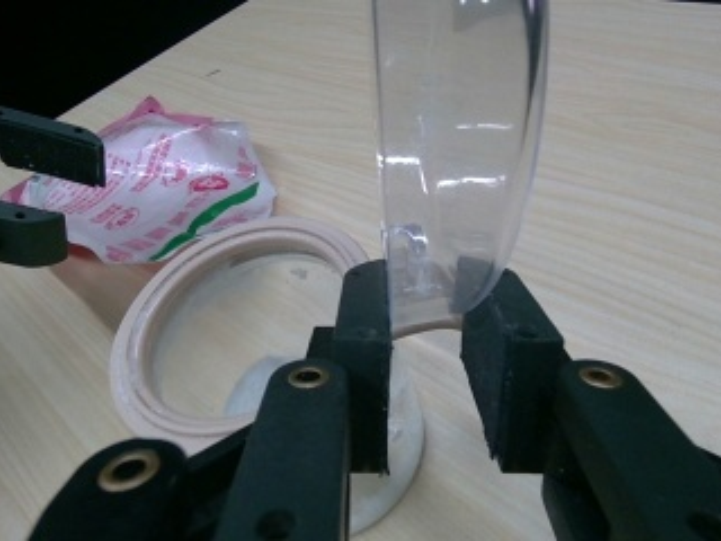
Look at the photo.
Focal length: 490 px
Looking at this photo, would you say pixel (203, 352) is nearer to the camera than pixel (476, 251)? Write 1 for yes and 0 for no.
0
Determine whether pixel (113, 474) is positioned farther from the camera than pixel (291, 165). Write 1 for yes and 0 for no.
0
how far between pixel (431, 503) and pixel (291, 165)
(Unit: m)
The straight-line distance between pixel (431, 503) and pixel (291, 165) is 0.242 m.
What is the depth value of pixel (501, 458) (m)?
The depth of pixel (501, 458) is 0.079 m.
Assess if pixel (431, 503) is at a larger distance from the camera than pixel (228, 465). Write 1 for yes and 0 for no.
1
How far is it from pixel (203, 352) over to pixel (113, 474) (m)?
The estimated distance from pixel (113, 474) to pixel (203, 352) is 0.203 m.
